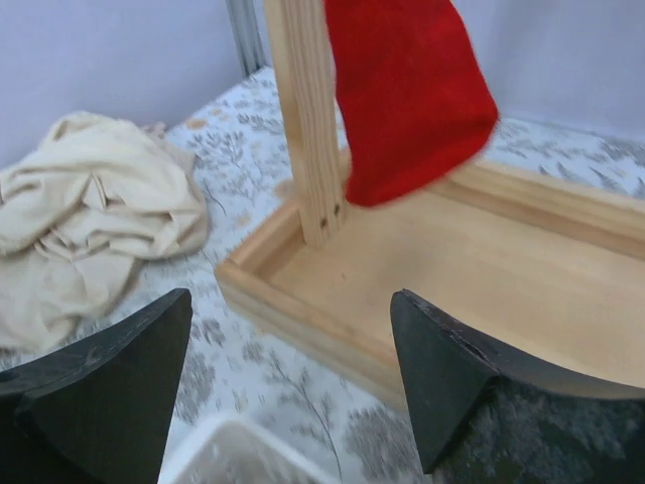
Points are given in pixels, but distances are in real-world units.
As the crow flies, pixel [48, 207] to pixel [160, 410] is 40.0 cm.
Of pixel [160, 410] and pixel [117, 124], the one with the larger depth is pixel [117, 124].
Of pixel [548, 107] and pixel [460, 415], the camera is farther from pixel [548, 107].
